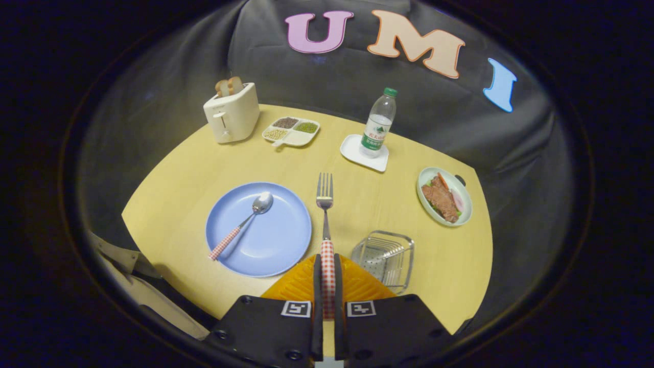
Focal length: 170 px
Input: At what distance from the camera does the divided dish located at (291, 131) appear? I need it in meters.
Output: 0.471
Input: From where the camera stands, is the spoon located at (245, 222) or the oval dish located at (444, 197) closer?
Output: spoon
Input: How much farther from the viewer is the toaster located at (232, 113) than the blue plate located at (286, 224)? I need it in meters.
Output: 0.046
